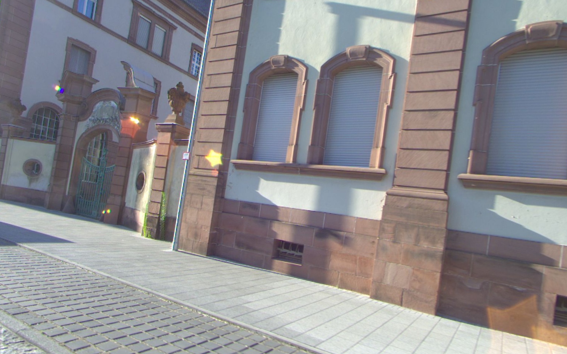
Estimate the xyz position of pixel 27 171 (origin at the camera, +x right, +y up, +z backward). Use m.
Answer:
(-12.21, 0.25, -17.34)

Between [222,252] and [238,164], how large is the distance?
221 cm

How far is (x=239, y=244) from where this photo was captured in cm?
912

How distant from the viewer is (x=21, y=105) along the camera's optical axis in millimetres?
18057

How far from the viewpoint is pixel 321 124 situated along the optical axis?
337 inches

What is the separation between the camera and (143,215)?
39.8ft

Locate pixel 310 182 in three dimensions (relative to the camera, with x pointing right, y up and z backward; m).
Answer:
(0.59, -0.12, -8.47)

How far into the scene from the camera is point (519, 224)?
6.33 meters

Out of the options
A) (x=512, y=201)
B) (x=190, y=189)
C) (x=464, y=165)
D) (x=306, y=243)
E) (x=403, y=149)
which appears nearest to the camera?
(x=512, y=201)

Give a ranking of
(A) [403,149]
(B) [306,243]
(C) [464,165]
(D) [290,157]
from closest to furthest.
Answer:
(C) [464,165] → (A) [403,149] → (B) [306,243] → (D) [290,157]

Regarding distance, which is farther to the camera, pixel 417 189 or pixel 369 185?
pixel 369 185

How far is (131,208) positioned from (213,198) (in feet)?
17.4

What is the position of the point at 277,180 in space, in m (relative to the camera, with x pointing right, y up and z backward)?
(-0.15, -0.10, -8.89)

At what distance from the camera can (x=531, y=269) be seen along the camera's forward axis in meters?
6.10

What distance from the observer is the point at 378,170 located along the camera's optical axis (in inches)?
297

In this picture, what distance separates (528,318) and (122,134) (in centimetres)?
1347

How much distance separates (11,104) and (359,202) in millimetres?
18151

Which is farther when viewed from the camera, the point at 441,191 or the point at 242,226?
the point at 242,226

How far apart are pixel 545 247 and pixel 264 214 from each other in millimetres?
5443

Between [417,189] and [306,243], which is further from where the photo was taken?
[306,243]

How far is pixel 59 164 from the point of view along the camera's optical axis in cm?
1640

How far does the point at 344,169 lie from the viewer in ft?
26.1

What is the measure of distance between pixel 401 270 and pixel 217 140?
5.53 m
